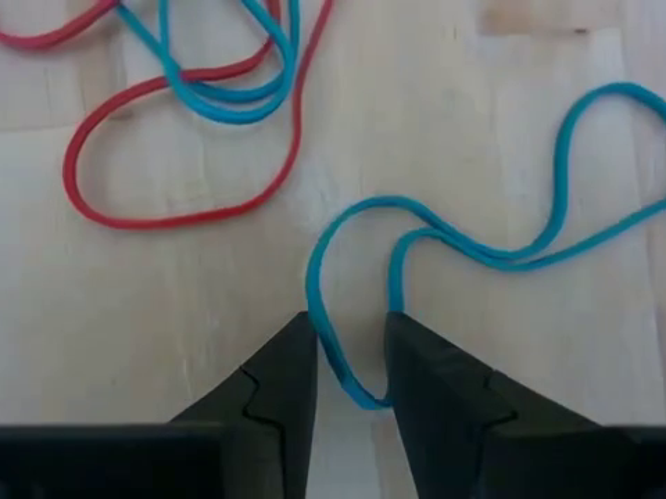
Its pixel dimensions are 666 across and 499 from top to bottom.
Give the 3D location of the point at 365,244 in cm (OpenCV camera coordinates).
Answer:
(0.8, -0.1, 10.7)

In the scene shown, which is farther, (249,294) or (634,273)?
(634,273)

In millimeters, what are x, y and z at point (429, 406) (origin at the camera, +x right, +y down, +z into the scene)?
(17, 27, 78)

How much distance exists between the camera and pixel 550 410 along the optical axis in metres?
0.063

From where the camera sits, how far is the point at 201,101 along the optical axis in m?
0.096

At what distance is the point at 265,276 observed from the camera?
0.102m

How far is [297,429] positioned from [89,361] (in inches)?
2.06

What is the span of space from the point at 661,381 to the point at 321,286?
0.102 metres

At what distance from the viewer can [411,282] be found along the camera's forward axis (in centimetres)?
11.0

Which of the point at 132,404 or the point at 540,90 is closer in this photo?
the point at 132,404

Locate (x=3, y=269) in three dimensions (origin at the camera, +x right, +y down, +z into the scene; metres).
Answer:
(-0.068, 0.004, 0.088)

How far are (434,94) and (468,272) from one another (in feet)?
0.146

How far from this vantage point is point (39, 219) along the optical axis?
0.090m

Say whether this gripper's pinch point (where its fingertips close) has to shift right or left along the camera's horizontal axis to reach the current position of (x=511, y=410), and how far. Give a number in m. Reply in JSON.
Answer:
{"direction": "right", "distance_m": 0.019}

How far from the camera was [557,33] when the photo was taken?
0.392 ft

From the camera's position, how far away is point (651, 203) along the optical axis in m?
0.127

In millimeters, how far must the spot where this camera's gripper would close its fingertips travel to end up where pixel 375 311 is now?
8

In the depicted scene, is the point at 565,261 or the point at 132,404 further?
the point at 565,261

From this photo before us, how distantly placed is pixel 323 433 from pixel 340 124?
0.073 m

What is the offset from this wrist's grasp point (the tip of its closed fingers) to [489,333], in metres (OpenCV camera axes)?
(0.035, 0.001, 0.006)

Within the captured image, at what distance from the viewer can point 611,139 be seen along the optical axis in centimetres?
12.4

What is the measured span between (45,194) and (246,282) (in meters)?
0.046

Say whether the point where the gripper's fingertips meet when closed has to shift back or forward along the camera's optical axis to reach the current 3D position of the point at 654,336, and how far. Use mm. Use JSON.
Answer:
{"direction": "forward", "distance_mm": 18}

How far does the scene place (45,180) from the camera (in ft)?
0.296

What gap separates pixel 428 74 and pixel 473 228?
39 millimetres
